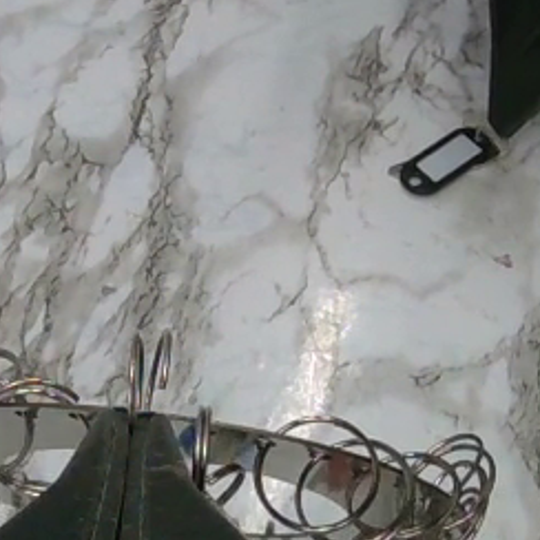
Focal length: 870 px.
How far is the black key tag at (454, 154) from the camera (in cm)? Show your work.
Actual size ≈ 4.8 cm
Opposite edges: (403, 186), (484, 137)
Apparent size = √((484 - 403)² + (186 - 137)²) = 95 px
Distance = focal length × actual size / apparent size = 870 × 4.8 / 95 = 44.0 cm
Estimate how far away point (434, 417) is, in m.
0.367
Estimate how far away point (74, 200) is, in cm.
44.1
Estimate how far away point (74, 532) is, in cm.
9.2
